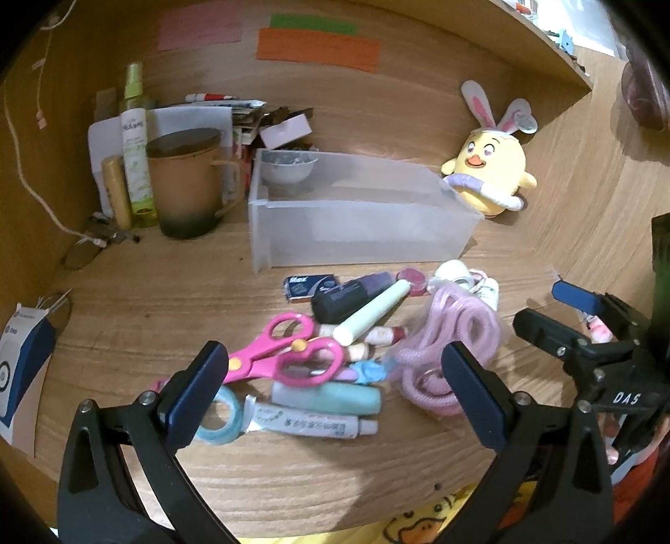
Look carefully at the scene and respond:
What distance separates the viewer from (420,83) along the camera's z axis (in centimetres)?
36.6

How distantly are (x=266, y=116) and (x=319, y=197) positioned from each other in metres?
0.173

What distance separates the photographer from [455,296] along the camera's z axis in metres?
0.203

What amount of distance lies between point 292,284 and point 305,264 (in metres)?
0.035

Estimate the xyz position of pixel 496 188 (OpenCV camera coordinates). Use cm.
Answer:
(28.2, -14.5, 36.8)

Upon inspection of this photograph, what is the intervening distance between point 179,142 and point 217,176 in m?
0.062

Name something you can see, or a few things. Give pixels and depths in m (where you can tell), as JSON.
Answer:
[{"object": "pale green marker", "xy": [372, 312], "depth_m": 0.193}, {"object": "brown mug", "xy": [188, 184], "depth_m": 0.223}, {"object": "clear plastic bin", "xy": [356, 221]}, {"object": "yellow chick plush", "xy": [488, 171], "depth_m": 0.371}, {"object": "bagged pink rope", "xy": [443, 342]}, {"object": "small bowl", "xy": [289, 165], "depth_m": 0.331}]

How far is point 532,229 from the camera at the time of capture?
0.398 metres

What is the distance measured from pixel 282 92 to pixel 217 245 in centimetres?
28.1

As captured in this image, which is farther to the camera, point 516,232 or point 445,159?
point 445,159

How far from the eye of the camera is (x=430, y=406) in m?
0.145

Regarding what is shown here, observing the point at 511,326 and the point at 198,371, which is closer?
the point at 198,371

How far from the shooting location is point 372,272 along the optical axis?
272mm

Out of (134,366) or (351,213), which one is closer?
(134,366)

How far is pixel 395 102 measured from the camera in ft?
1.278

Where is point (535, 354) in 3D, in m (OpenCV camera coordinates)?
(0.219, 0.091, 0.207)

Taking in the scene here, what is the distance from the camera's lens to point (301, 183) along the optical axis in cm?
35.4

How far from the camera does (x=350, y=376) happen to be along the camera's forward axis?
16.8 centimetres
